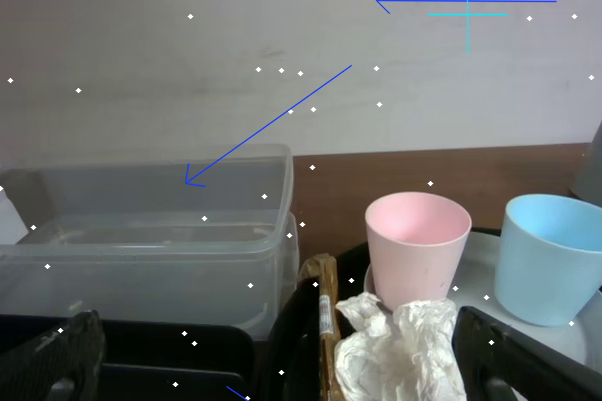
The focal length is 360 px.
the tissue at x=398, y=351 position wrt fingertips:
Right by 2.8 inches, down by 4.3 inches and forward by 3.5 inches
